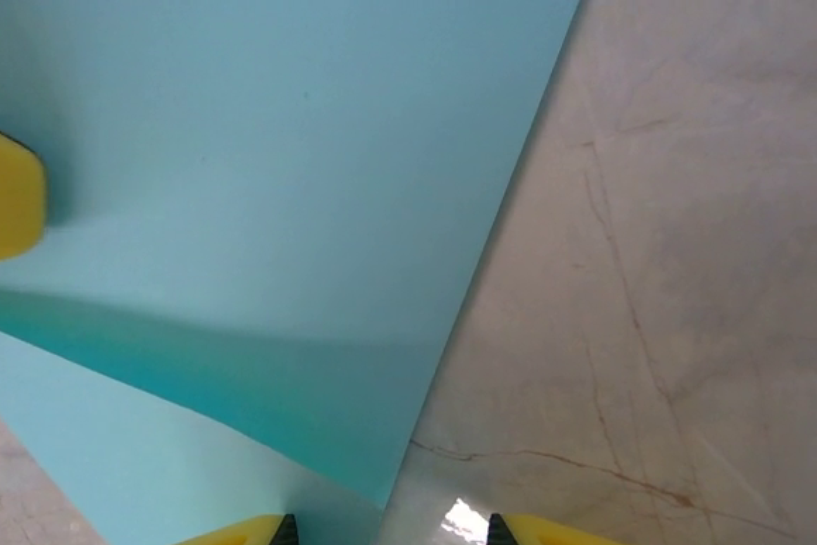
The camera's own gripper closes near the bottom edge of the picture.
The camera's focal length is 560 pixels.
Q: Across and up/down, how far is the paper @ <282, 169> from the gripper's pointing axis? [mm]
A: It's 22 mm to the left and 53 mm up.
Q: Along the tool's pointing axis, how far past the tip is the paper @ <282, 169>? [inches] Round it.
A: 2 in in the pointing direction.
